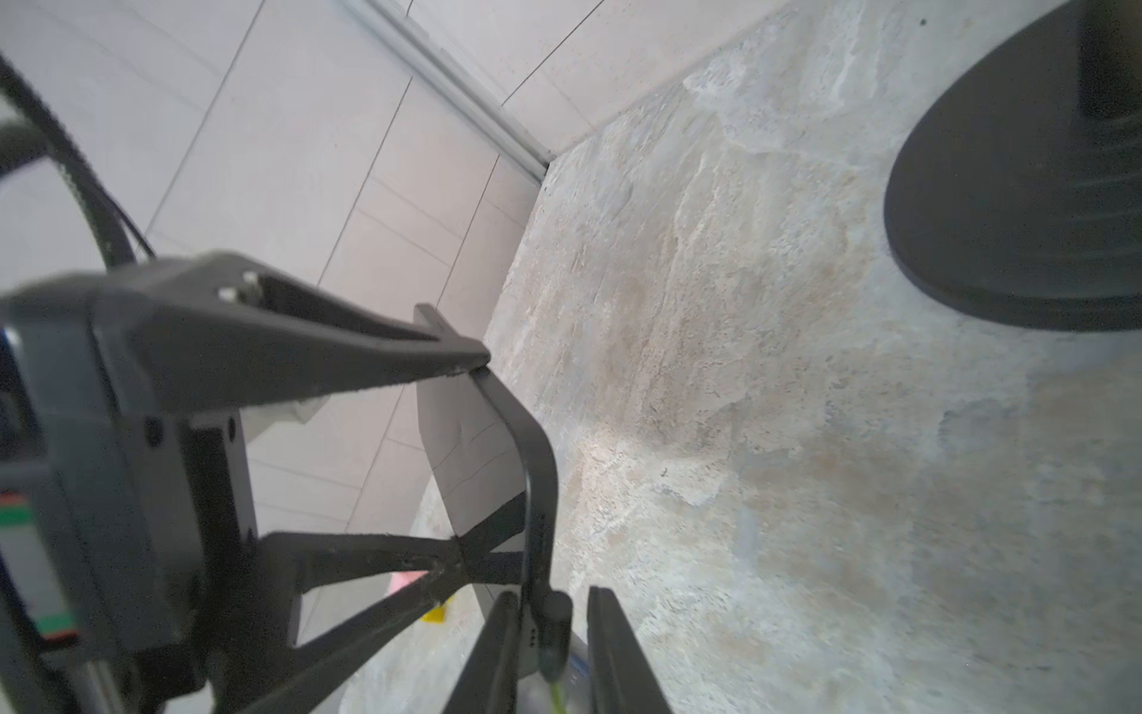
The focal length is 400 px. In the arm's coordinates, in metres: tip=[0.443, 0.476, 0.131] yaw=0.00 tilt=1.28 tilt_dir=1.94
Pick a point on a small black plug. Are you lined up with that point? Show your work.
Small black plug: at (554, 625)
Where the gripper would land if lowered vertically: (785, 645)
Error right in the image ≈ 0.005 m (as if seen from straight overhead; perspective puts the point's pixel left of the landing spot)
Error up in the image ≈ -0.004 m
Image right, in the arm's axes = (cos(yaw), sin(yaw)) = (cos(0.00), sin(0.00)) = (1.000, 0.000)
Image up, in the arm's axes = (-sin(yaw), cos(yaw)) = (0.000, 1.000)
Move = error right × image right + error up × image up = 0.005 × (1.000, 0.000) + (-0.004) × (0.000, 1.000) = (0.005, -0.004) m
New position = tip + move = (0.443, 0.476) + (0.005, -0.004) = (0.448, 0.472) m
Distance to move = √(0.005² + (-0.004)²) = 0.006 m
Lined up (within 0.02 m)? 0.006 < 0.02, so yes
